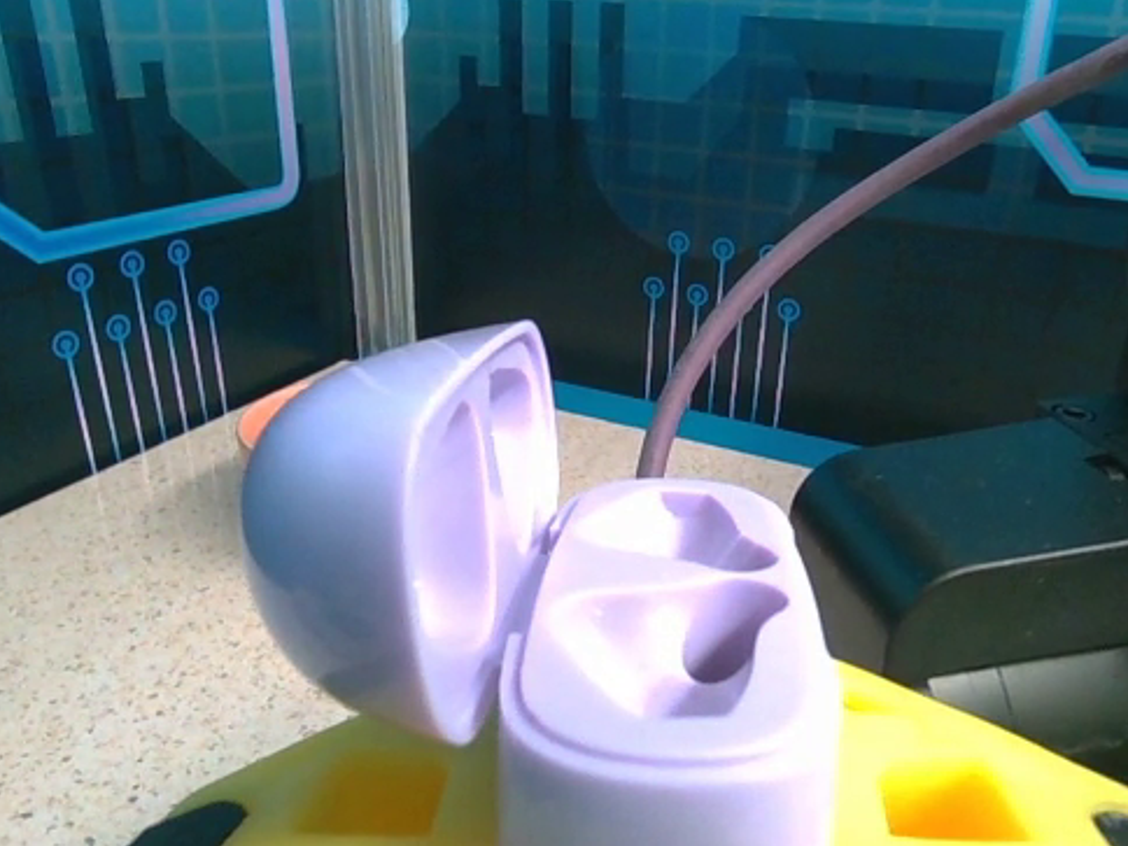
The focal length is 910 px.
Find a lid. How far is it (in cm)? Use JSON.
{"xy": [402, 485], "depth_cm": 6.0}
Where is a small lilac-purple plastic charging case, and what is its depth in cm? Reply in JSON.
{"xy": [635, 618], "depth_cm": 6.8}
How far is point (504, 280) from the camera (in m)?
0.78
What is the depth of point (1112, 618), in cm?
12.6
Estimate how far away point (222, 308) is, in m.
0.67
